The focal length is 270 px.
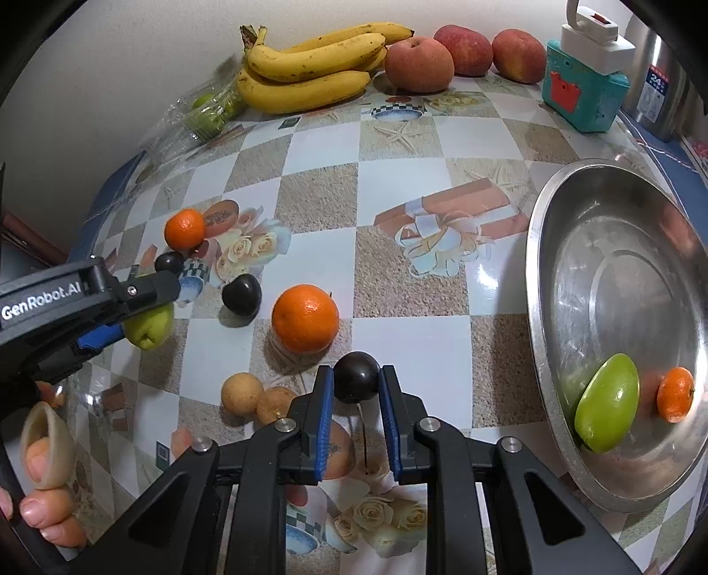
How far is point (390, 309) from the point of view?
0.503ft

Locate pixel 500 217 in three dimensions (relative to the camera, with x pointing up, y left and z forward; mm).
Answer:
(57, -97, 153)

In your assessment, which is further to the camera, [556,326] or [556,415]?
[556,326]

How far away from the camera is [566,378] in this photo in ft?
0.37

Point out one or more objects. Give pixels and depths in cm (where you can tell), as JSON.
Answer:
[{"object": "dark cherry", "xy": [356, 383], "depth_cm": 12.0}, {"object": "steel bowl", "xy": [538, 266], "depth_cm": 10.9}, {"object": "small mandarin", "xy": [676, 395]}, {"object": "large orange", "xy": [305, 319], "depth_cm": 13.0}]

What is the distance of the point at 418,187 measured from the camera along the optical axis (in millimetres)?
173

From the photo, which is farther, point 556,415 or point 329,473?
point 329,473

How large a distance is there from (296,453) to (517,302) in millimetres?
136

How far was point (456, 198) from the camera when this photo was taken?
0.16m

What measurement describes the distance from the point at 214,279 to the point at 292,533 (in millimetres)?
191

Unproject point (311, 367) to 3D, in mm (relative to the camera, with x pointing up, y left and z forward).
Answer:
(-37, 24, 154)

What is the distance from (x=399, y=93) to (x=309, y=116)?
0.10 m

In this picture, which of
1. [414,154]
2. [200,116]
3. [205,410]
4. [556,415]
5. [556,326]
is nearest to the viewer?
[556,415]

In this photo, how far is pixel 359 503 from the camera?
121mm

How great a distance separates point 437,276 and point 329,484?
0.442 feet

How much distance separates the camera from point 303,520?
0.399 feet

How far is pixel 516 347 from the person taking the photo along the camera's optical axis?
129mm

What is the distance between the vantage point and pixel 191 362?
0.17 m
